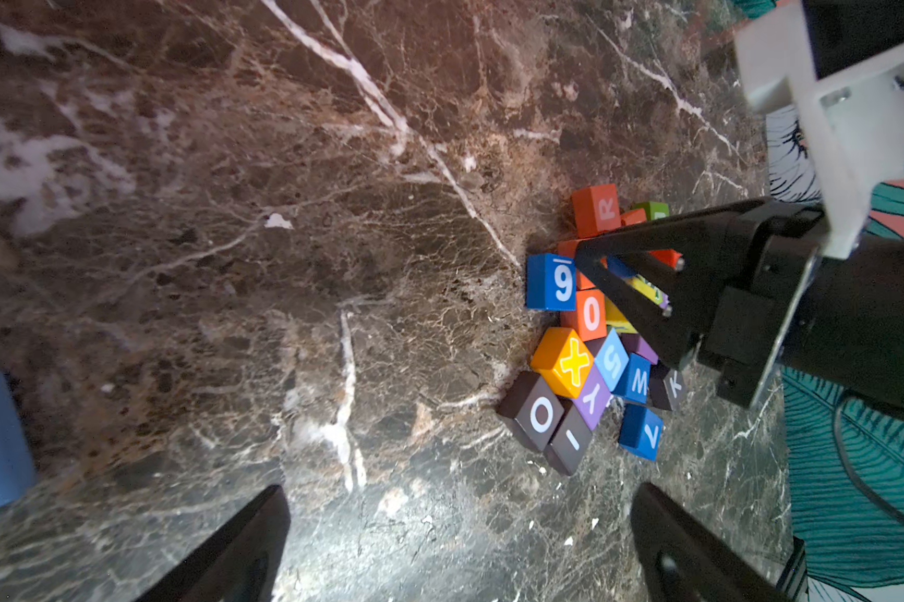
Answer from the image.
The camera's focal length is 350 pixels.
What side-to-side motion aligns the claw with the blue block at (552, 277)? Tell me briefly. It comes to 54 mm to the right.
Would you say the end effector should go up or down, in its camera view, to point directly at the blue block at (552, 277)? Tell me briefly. I'd say up.
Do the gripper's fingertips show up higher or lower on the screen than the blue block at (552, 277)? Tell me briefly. In the 2D image, the gripper's fingertips appear lower than the blue block at (552, 277).
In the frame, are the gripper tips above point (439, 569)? Yes.
